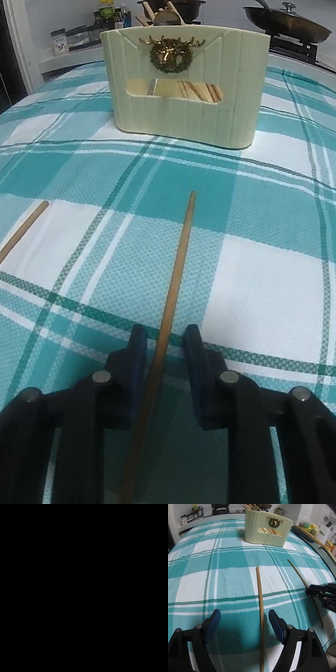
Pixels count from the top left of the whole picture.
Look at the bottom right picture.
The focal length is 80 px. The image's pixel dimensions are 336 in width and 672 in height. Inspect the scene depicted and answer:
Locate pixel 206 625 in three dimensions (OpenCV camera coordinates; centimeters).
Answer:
(-4.9, 4.1, 7.0)

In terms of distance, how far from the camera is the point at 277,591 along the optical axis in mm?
161

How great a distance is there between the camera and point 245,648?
0.097m

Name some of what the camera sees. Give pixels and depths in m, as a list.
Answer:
- single cream utensil holder (267, 534): 0.223 m

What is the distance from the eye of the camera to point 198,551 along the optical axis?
0.199 meters

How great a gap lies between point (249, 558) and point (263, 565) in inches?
1.69

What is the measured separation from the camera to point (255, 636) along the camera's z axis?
0.361ft

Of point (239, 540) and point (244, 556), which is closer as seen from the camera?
point (244, 556)

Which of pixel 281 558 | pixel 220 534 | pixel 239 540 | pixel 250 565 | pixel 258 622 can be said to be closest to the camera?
pixel 258 622

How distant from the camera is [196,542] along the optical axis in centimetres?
23.1

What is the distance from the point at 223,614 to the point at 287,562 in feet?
0.741

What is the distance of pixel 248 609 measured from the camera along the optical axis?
13.3 cm

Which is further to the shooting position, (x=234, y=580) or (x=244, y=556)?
(x=244, y=556)

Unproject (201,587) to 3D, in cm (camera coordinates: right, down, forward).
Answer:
(-10.1, -0.1, 13.9)

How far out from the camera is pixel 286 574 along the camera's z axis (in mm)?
195

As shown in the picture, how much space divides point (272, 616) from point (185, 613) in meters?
0.152

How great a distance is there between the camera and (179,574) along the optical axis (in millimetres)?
146

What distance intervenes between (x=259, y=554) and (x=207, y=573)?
0.153 m
